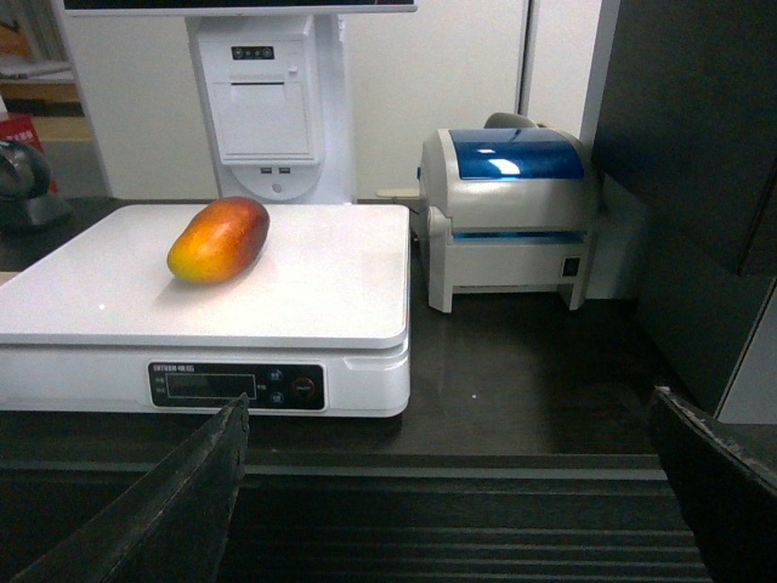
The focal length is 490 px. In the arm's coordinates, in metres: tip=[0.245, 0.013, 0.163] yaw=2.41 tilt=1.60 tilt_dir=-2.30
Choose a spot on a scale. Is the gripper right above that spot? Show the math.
Scale: pixel (168, 330)
Spot straight below the gripper: below the picture
Offset right in the picture ≈ -0.179 m
Offset up in the picture ≈ 0.222 m
Picture right, in the arm's axes = (cos(yaw), sin(yaw)) = (cos(2.41), sin(2.41)) = (-0.744, 0.668)
Picture up, in the arm's axes = (-sin(yaw), cos(yaw)) = (-0.668, -0.744)
Move = offset right × picture right + offset up × picture up = -0.179 × (-0.744, 0.668) + 0.222 × (-0.668, -0.744) = (-0.015, -0.285) m
Target = tip + move = (0.245, 0.013) + (-0.015, -0.285) = (0.230, -0.272) m
Length of the move = √((-0.015)² + (-0.285)²) = 0.285 m
Lined up (within 0.02 m)? 0.285 ≥ 0.02, so no
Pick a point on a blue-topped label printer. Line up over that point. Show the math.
Blue-topped label printer: pixel (508, 193)
Spot straight below the gripper: below the picture
Offset right in the picture ≈ 0.092 m
Offset up in the picture ≈ 0.396 m
Picture right, in the arm's axes = (cos(yaw), sin(yaw)) = (cos(2.41), sin(2.41)) = (-0.744, 0.668)
Picture up, in the arm's axes = (-sin(yaw), cos(yaw)) = (-0.668, -0.744)
Move = offset right × picture right + offset up × picture up = 0.092 × (-0.744, 0.668) + 0.396 × (-0.668, -0.744) = (-0.333, -0.233) m
Target = tip + move = (0.245, 0.013) + (-0.333, -0.233) = (-0.088, -0.220) m
Length of the move = √((-0.333)² + (-0.233)²) = 0.406 m
Already lined up (within 0.02 m)? 0.406 ≥ 0.02, so no
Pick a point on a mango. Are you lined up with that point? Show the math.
Mango: pixel (222, 242)
Spot straight below the gripper: below the picture
Offset right in the picture ≈ -0.154 m
Offset up in the picture ≈ 0.289 m
Picture right, in the arm's axes = (cos(yaw), sin(yaw)) = (cos(2.41), sin(2.41)) = (-0.744, 0.668)
Picture up, in the arm's axes = (-sin(yaw), cos(yaw)) = (-0.668, -0.744)
Move = offset right × picture right + offset up × picture up = -0.154 × (-0.744, 0.668) + 0.289 × (-0.668, -0.744) = (-0.078, -0.318) m
Target = tip + move = (0.245, 0.013) + (-0.078, -0.318) = (0.167, -0.305) m
Length of the move = √((-0.078)² + (-0.318)²) = 0.327 m
Lined up (within 0.02 m)? 0.327 ≥ 0.02, so no
